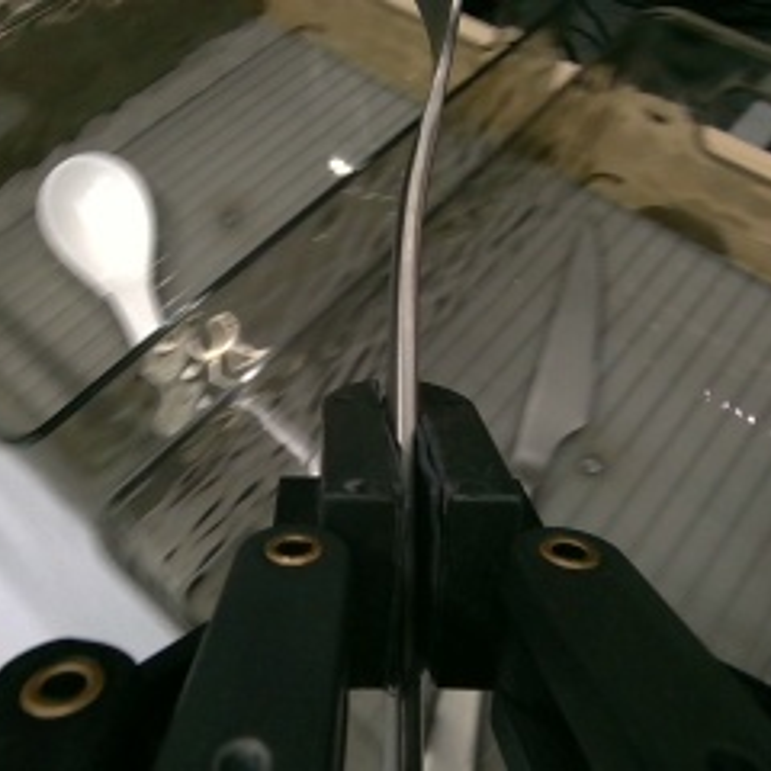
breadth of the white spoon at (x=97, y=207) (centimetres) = 4
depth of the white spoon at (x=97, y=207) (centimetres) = 29
